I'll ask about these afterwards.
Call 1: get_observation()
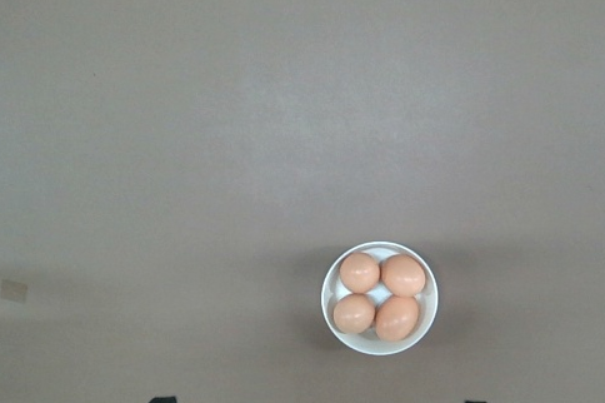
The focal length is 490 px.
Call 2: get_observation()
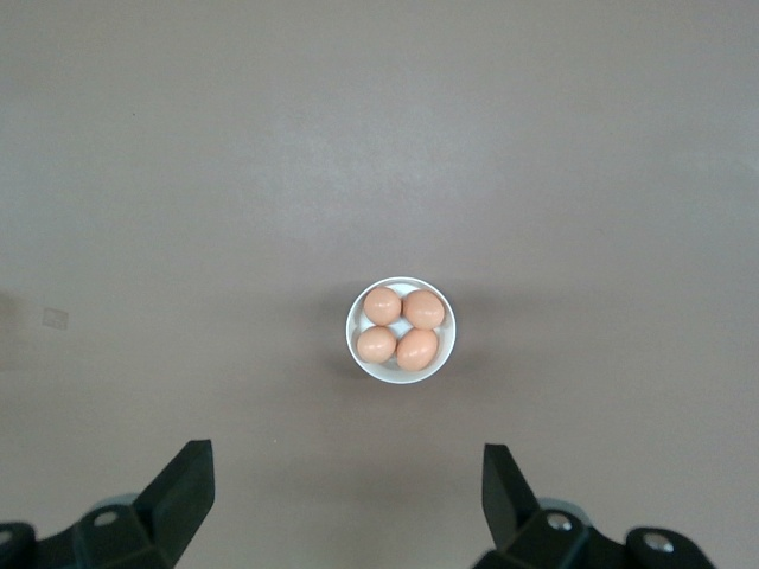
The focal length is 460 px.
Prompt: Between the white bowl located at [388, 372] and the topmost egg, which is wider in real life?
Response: white bowl

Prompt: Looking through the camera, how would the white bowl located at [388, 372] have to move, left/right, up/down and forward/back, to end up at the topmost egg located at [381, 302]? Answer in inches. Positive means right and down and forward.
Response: (-0.3, -3.2, -1.1)

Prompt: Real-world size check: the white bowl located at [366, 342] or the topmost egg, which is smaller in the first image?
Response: topmost egg

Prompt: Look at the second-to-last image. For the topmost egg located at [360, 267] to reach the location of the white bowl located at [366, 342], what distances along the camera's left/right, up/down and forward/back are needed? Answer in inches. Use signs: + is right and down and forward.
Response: (+0.3, +3.2, +1.0)

